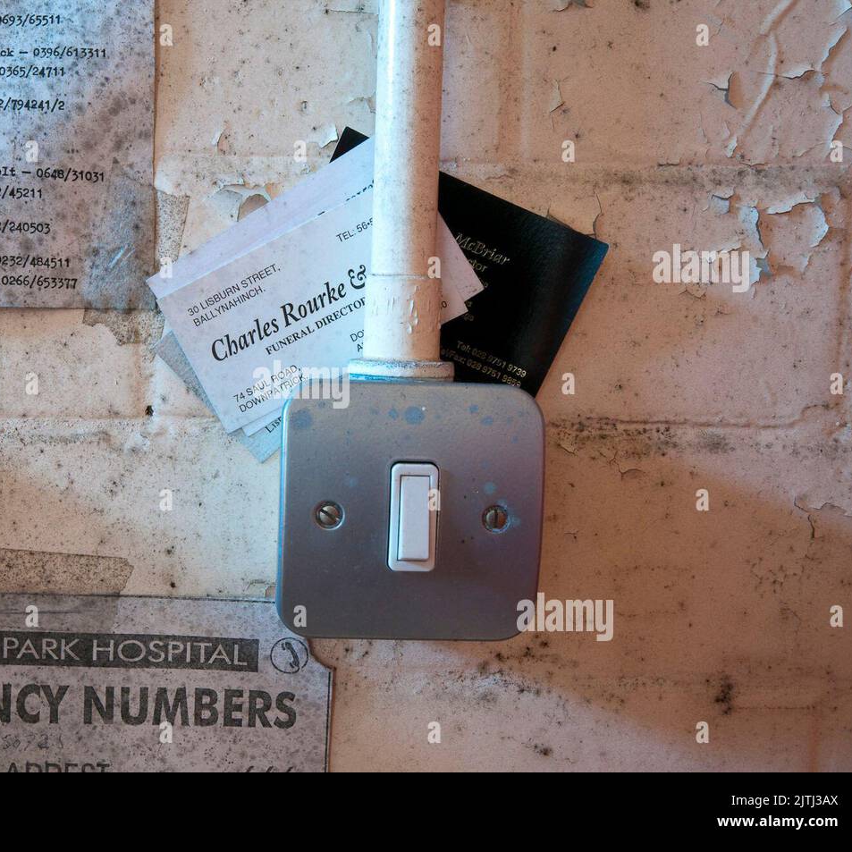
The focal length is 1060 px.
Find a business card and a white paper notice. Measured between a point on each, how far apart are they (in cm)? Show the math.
Business card: pixel (289, 310), depth ≈ 36.8 cm
White paper notice: pixel (42, 687), depth ≈ 37.3 cm
Offset in the image plane ≈ 15.8 cm
Depth offset = 37.3 − 36.8 = 0.5 cm
Distance = √(offset in the image plane² + depth offset²) = √(15.8² + 0.5²) = 15.8 cm
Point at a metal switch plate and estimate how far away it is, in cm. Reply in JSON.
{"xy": [366, 500], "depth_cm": 32.7}
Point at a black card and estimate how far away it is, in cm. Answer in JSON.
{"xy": [511, 283], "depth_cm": 36.6}
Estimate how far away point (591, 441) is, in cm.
37.1
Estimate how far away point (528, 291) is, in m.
0.366
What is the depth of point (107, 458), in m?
0.372
